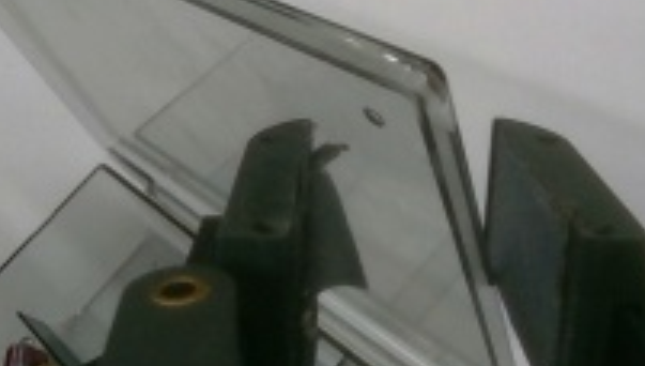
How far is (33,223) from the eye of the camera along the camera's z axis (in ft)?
1.075

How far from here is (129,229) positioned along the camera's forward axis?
0.940 feet

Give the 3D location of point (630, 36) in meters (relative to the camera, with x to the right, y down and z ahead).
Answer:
(0.122, -0.058, 0.269)

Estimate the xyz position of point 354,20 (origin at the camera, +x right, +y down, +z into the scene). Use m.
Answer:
(0.015, -0.077, 0.327)

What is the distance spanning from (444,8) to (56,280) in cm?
20.0

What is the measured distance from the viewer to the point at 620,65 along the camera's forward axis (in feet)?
0.866

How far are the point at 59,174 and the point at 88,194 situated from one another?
8.6 centimetres

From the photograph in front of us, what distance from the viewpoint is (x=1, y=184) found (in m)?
0.351

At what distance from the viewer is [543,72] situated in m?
0.275

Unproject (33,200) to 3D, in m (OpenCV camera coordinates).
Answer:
(-0.138, 0.008, 0.337)

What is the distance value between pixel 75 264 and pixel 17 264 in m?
0.024

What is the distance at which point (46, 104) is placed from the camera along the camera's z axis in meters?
0.373

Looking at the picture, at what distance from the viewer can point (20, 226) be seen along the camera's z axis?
330 millimetres

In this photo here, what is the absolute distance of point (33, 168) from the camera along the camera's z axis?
349 mm

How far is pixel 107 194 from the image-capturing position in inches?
10.62
